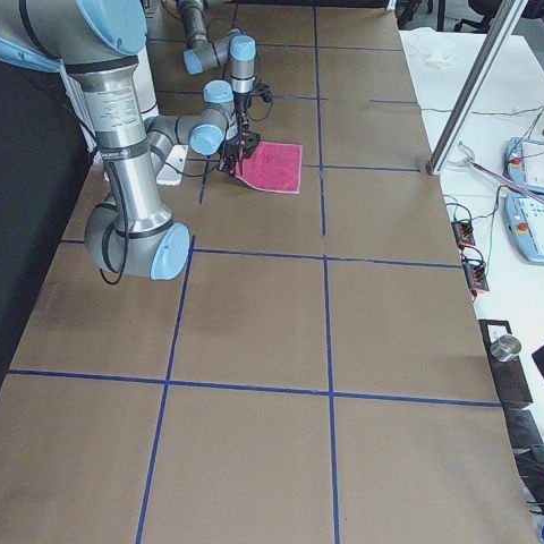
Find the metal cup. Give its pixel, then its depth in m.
(504, 348), 1.081 m
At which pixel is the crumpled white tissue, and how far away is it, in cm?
(441, 60), 203.1 cm
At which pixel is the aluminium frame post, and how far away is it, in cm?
(470, 98), 119.0 cm
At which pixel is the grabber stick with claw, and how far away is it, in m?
(472, 162), 1.624 m
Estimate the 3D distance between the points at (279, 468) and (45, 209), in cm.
105.5
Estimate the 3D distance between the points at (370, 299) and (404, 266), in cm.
16.0
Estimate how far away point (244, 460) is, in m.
0.921
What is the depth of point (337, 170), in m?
1.452
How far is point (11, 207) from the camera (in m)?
1.145
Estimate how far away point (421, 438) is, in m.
0.948
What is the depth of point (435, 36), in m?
2.176
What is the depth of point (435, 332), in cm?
109.7
